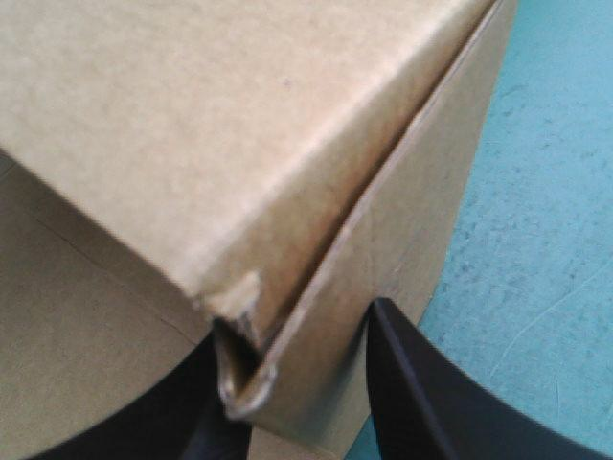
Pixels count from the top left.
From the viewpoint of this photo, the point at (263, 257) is 7 centimetres away.
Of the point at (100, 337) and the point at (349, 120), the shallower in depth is the point at (349, 120).
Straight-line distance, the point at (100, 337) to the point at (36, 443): 6 centimetres.
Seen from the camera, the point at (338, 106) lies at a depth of 7 centimetres.
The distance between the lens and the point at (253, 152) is 7 centimetres.
